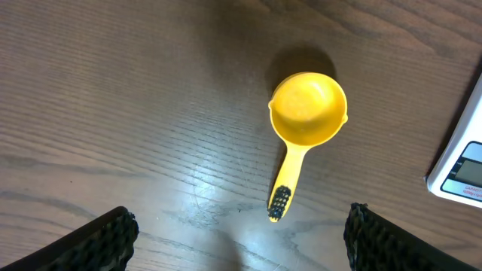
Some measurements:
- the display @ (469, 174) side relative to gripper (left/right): right
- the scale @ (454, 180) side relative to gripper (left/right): right
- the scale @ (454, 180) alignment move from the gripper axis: right 8 inches / down 3 inches
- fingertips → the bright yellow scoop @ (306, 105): 6 inches
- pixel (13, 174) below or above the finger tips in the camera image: above
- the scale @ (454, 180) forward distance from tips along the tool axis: 5 inches
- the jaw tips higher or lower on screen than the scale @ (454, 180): lower
